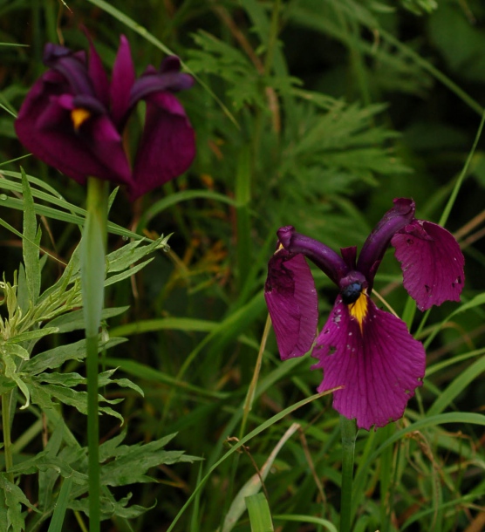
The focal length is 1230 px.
1. From where the camera sits, does the thick green stalk at (92, 326) lie nearer than the iris ensata specimen at (356, 317)?
yes
2. What's the camera depth reading for the green leaf at (30, 242)?
64.4 cm
3. Depth ordering question: the surface at (112, 144) in front of the surface at (303, 289) relative to the camera?
yes
4. Depth to the drooping petal at (369, 363), please.
61.9 cm
5. Where along the depth axis is the surface at (446, 243), counting from the camera?
67.6 cm
